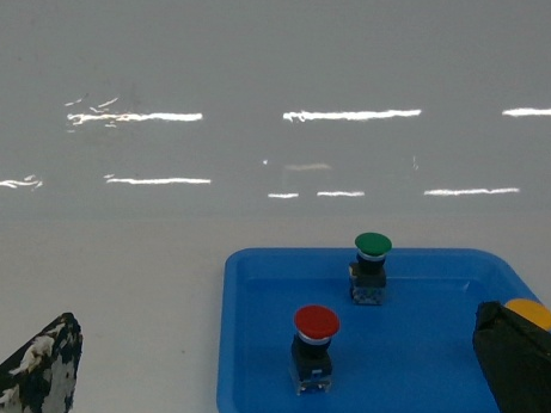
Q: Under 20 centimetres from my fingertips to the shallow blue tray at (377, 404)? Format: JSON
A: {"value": false}
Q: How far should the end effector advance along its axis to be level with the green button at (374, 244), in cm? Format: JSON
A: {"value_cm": 35}
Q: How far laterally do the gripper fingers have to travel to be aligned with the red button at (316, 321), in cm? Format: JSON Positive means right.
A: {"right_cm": 6}
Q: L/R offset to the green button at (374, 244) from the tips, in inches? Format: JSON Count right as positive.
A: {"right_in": 5}
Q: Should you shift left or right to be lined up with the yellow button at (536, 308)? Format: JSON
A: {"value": "right"}
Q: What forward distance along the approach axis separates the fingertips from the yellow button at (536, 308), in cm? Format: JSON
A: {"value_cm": 24}
